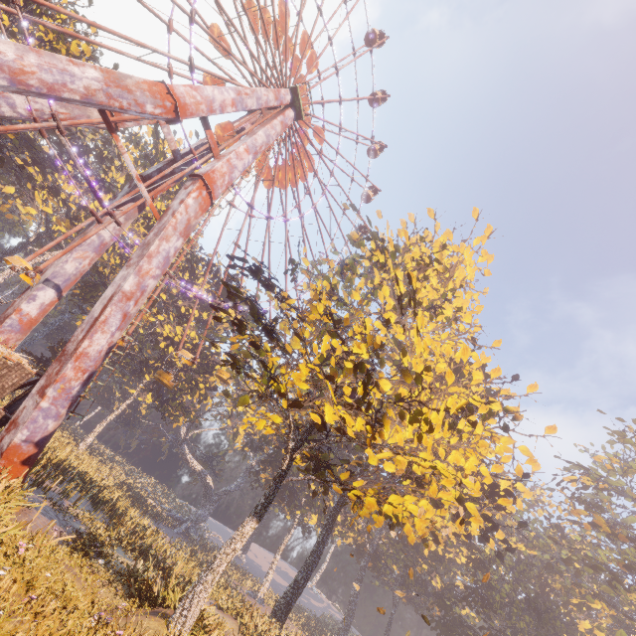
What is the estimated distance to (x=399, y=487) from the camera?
41.7 feet

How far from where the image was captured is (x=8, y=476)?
38.1ft

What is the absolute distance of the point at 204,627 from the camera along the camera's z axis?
1142cm

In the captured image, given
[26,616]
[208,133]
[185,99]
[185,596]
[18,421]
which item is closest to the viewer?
[26,616]

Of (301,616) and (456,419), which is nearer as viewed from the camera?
(456,419)

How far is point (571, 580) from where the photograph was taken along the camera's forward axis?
4800 centimetres

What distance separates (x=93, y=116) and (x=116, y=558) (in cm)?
2308

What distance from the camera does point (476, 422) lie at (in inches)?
449

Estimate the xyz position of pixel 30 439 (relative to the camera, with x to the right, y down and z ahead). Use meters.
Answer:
(-11.24, 4.76, 12.42)

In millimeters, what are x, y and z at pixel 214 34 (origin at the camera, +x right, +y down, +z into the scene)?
(-6837, -18680, 20938)

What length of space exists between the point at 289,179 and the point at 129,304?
717 inches

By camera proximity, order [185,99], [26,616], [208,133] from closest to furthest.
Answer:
[26,616] < [185,99] < [208,133]

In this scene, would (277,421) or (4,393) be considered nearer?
(277,421)

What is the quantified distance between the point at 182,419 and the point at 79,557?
3715 cm

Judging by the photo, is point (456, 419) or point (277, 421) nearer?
point (277, 421)

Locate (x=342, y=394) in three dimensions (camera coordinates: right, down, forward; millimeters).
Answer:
(1091, 3407, 14250)

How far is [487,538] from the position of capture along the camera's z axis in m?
23.3

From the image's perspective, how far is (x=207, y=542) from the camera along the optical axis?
50.8 m

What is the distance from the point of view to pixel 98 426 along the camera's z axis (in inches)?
1583

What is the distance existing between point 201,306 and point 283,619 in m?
35.1

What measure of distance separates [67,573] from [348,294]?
14808mm

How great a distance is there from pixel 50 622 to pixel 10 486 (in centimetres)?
644

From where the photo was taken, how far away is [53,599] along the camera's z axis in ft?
23.9
